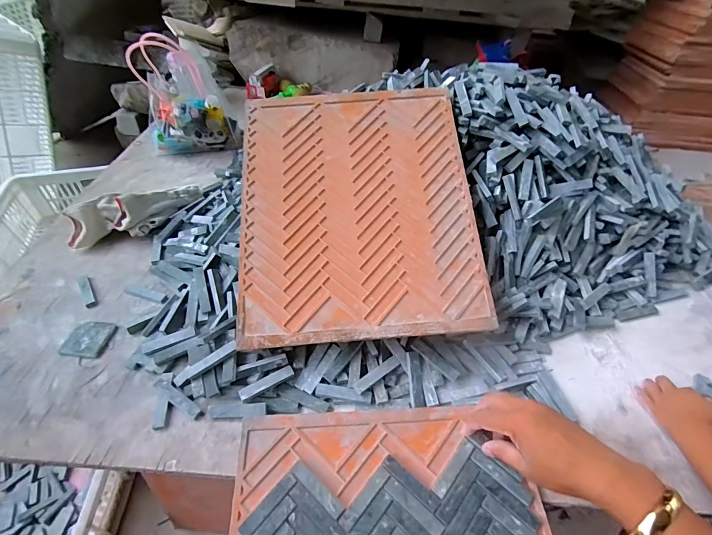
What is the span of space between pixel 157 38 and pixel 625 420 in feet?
2.88

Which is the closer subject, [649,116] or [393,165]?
[393,165]

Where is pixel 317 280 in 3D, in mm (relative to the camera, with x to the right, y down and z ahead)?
(-47, 15, 455)

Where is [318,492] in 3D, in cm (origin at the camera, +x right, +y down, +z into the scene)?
(-3.7, 22.1, 36.9)

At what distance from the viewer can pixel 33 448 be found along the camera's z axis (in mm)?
377

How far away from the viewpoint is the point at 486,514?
1.171 feet

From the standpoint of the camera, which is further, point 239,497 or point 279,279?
point 279,279

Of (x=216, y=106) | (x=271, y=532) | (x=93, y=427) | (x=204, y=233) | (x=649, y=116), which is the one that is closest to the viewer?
(x=271, y=532)

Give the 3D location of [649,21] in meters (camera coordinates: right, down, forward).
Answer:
(0.691, -0.579, 0.881)

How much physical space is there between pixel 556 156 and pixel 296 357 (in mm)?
453

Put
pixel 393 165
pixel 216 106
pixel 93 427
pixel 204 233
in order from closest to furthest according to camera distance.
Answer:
pixel 93 427, pixel 393 165, pixel 204 233, pixel 216 106

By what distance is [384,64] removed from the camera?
963 mm

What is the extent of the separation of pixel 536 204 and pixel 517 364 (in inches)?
8.64

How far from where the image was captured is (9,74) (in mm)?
934

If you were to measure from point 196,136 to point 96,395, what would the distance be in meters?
0.51

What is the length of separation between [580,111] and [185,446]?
69.5cm

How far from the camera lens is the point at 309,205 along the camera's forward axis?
0.49m

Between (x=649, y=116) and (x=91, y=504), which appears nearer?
(x=91, y=504)

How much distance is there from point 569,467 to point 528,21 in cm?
93.8

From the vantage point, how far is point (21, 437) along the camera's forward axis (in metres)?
0.38

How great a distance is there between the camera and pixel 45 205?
980 millimetres

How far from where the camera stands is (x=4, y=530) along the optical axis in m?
0.62

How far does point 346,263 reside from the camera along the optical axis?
0.46 m
